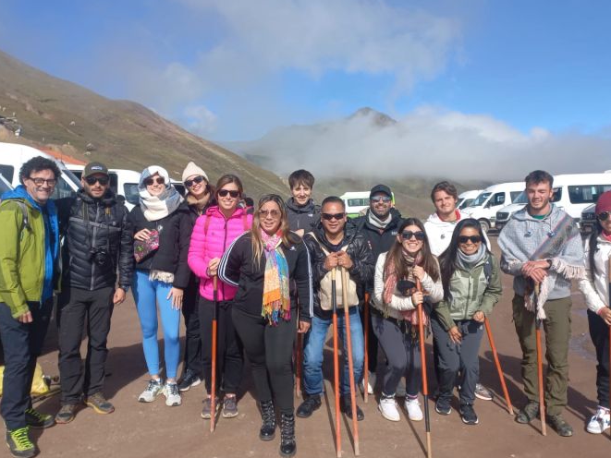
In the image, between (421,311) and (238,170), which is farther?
(238,170)

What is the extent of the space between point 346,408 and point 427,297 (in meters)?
1.29

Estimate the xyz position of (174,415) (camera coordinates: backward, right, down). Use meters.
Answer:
(-4.25, -1.18, 1.68)

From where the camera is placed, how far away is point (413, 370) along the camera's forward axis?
417 cm

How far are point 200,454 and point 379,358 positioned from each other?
287 centimetres

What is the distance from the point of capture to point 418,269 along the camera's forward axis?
4014 mm

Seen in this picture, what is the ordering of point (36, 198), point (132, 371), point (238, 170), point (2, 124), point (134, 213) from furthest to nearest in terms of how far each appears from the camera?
point (238, 170)
point (2, 124)
point (132, 371)
point (134, 213)
point (36, 198)

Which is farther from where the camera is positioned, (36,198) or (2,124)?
(2,124)

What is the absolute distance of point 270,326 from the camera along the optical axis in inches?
146

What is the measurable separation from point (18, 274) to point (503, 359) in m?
5.24

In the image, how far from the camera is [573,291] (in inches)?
361

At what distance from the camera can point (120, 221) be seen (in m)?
4.22

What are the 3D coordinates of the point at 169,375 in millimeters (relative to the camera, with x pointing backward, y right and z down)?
(-4502, -1298, 1403)

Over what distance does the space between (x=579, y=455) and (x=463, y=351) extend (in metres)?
1.11

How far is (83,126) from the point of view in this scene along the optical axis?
5575 cm

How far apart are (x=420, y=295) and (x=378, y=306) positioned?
43 cm

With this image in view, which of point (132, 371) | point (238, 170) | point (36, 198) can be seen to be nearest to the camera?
point (36, 198)

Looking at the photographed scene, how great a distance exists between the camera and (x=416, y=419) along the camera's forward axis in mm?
4104

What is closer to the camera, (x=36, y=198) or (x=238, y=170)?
(x=36, y=198)

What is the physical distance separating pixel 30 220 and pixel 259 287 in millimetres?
1823

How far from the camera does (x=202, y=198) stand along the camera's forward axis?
4.65m

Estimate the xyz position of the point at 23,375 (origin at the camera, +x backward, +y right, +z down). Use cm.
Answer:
(-362, -215, 112)

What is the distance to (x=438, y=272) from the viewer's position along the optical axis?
4077 millimetres
